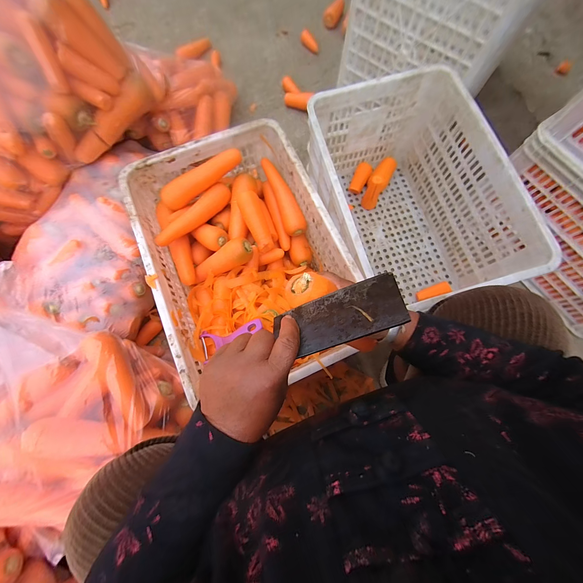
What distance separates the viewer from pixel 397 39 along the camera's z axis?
552mm

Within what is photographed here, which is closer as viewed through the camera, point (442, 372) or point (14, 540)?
point (442, 372)

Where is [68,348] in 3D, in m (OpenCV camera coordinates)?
(-0.387, 0.100, 0.431)

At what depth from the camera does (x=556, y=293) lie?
618 millimetres

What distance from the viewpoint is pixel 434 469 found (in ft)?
0.559

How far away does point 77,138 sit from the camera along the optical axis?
1.651 feet

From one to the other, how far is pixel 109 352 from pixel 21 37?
52.6 cm

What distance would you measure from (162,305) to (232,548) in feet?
1.160

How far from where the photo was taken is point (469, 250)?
0.617 meters

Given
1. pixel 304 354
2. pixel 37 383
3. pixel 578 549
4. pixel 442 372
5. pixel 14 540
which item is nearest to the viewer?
pixel 578 549

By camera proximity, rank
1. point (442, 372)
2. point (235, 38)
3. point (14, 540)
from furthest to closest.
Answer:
point (235, 38) > point (14, 540) > point (442, 372)

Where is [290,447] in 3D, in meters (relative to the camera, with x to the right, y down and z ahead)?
(-0.001, 0.138, 0.219)

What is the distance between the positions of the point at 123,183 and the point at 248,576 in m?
0.586

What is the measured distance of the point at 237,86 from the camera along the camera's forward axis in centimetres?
83.7

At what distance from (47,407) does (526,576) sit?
1.839ft

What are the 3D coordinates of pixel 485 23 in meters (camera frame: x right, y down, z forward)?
(0.347, -0.479, 0.445)

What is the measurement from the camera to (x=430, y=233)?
731 mm

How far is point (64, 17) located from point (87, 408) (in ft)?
2.117

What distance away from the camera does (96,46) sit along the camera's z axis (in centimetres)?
45.6

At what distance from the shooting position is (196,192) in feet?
1.786

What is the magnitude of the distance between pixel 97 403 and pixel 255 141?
0.587 meters

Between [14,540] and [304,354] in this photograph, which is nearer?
[304,354]
